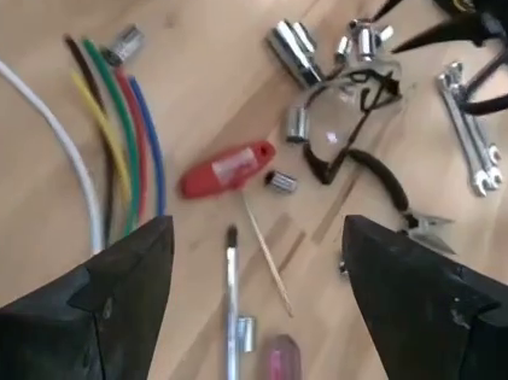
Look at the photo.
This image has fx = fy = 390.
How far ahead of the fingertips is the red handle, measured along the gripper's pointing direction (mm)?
143
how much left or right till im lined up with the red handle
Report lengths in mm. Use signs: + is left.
14
